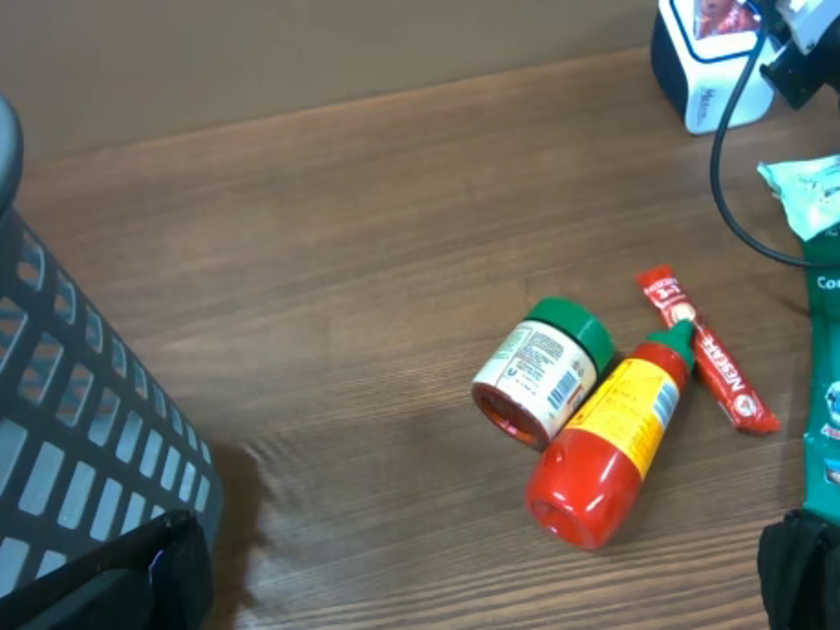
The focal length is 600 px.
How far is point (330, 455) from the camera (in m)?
0.422
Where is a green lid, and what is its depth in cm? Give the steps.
Position in the image: (555, 312)
Edges: (539, 302), (612, 357)
Size in pixels = sqrt((612 - 539)^2 + (357 - 302)^2) = 91 px
Real size: about 6.3 cm
Distance from the camera = focal length * real size / size in pixels = 600 * 6.3 / 91 = 41.5 cm
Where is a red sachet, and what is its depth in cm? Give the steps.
Position in the image: (721, 376)
Edges: (648, 271), (763, 432)
Size in pixels = sqrt((763 - 648)^2 + (432 - 271)^2) = 198 px
Real size: about 15.1 cm
Distance from the camera = focal length * real size / size in pixels = 600 * 15.1 / 198 = 45.8 cm
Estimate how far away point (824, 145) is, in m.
0.553
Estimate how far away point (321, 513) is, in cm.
40.0
